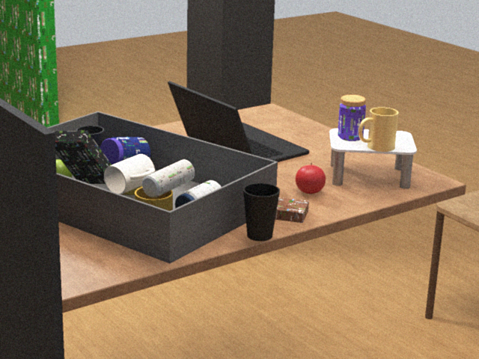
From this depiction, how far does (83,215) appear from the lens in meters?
2.219

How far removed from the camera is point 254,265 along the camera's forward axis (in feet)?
13.037

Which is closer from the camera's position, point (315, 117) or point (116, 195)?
point (116, 195)

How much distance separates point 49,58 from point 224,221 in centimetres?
338.6

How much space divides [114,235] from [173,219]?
0.599 ft

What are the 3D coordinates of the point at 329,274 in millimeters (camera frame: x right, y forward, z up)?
(362, 3912, -383)

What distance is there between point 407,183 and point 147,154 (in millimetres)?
677

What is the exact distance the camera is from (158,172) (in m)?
2.229

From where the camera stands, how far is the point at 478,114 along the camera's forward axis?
596.2cm

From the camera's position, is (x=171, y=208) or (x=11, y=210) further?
(x=171, y=208)

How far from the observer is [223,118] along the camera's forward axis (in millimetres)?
2607

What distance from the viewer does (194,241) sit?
215.0cm

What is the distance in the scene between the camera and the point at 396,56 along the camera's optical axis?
7249mm

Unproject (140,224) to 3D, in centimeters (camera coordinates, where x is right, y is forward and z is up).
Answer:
(-21.5, 211.4, -9.8)

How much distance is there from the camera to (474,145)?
5430 mm

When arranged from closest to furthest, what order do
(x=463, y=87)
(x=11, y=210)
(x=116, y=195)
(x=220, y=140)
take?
(x=11, y=210) < (x=116, y=195) < (x=220, y=140) < (x=463, y=87)

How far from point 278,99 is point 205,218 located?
402.8 cm

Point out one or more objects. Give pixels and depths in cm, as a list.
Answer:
- laptop [228, 126]: 261.1 cm
- jar [351, 117]: 252.8 cm
